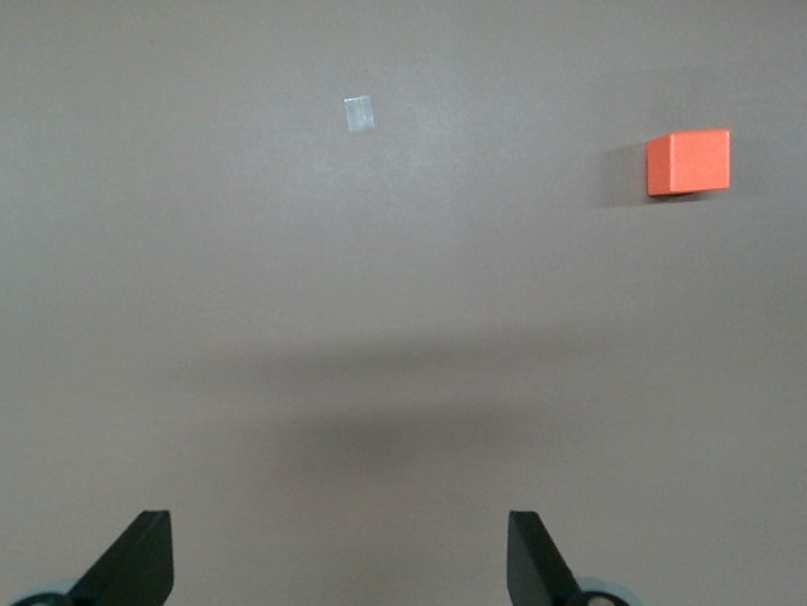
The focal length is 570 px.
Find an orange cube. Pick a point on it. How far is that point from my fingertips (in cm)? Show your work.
Where the fingertips would meet: pixel (342, 523), depth ≈ 16.4 cm
Orange cube: pixel (688, 162), depth ≈ 47.0 cm
Forward = object depth − fingertip depth = 47.0 − 16.4 = 30.6 cm
Right of the fingertips ≈ 26.9 cm
Down from the fingertips ≈ -18.3 cm
Distance = √(forward² + right² + down²) = √(30.6² + 26.9² + (-18.3)²) = 44.7 cm
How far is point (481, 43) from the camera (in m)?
0.50
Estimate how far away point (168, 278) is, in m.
0.54
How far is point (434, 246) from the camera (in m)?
0.53
